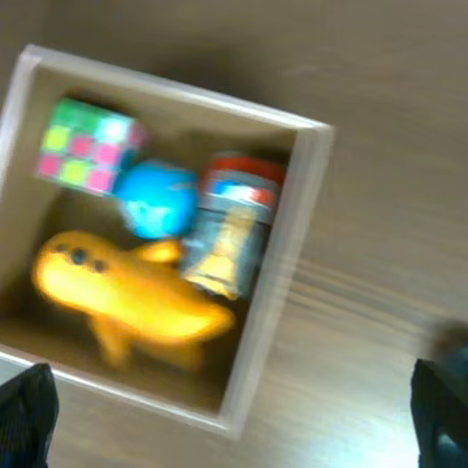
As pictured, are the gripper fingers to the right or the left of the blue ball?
Right.

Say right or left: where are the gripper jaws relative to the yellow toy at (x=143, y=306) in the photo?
Right.

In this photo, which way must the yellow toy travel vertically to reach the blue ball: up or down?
Up.

